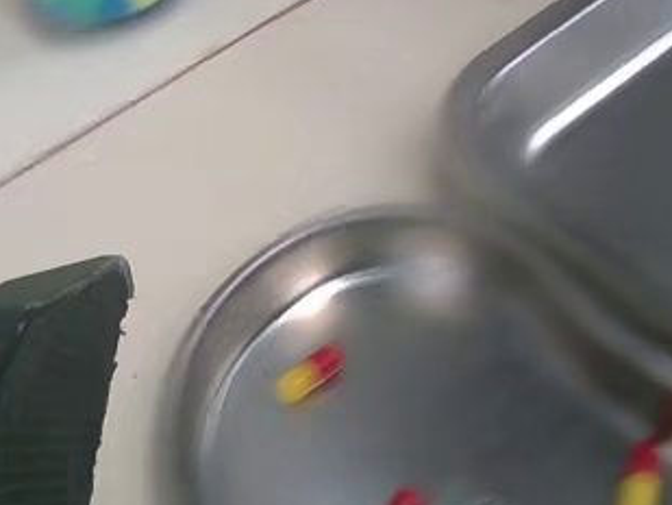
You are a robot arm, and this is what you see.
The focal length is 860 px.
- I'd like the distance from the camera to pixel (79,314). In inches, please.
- 3.4in.
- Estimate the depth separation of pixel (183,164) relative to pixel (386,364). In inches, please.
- 2.3in.
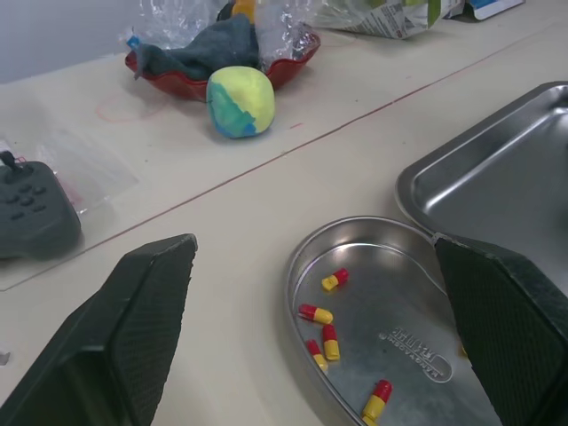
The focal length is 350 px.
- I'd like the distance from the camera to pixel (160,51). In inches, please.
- 13.9in.
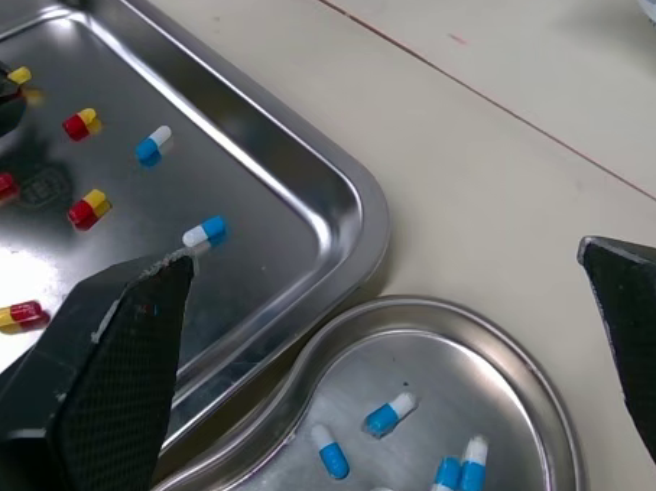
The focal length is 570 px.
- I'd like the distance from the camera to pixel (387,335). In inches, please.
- 8.6in.
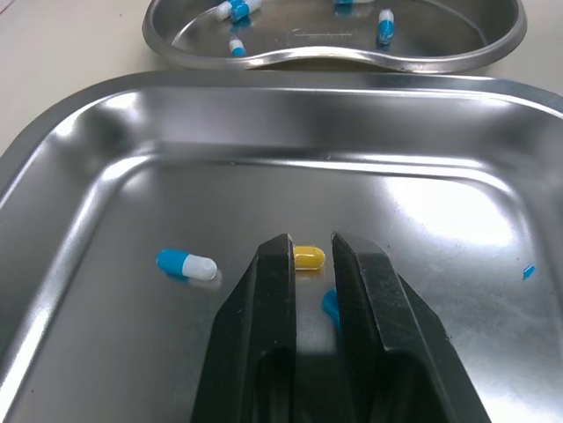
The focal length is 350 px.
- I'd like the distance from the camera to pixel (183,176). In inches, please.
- 5.4in.
